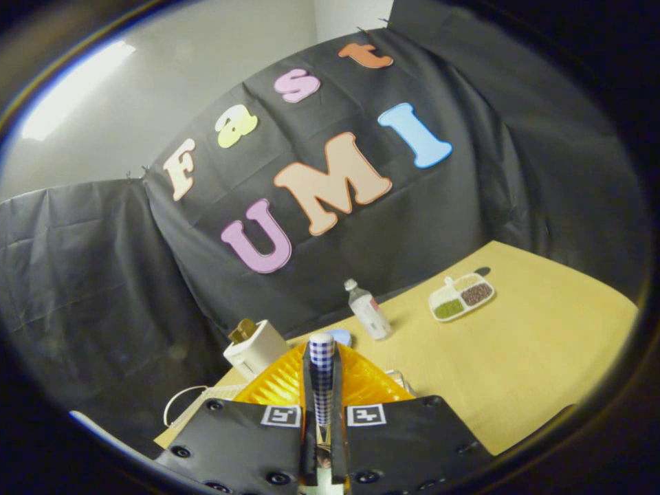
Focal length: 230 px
Q: Camera-to-spot at (x=213, y=334) range (millimetres)? Just the number.
A: 968
Q: Does the spot at (x=467, y=246) appear closer to the camera than the spot at (x=288, y=325) in this picture?
A: yes
Q: What depth does the camera see the spot at (x=178, y=165) at (millimetres)? Just the number.
A: 933
Q: I want to know how far the spot at (x=298, y=215) is from the spot at (x=288, y=325). Use millimetres. Just the number.
A: 620
Q: Let me know the depth of the spot at (x=298, y=215). Use millimetres. Just the number.
A: 913
Q: Give an estimate of the distance between the spot at (x=224, y=104) and the spot at (x=213, y=334). Use millimetres. Just the number.
A: 1365
Q: Checking: how far is the spot at (x=467, y=246) from the spot at (x=178, y=165) (millimetres)? Just the number.
A: 1421
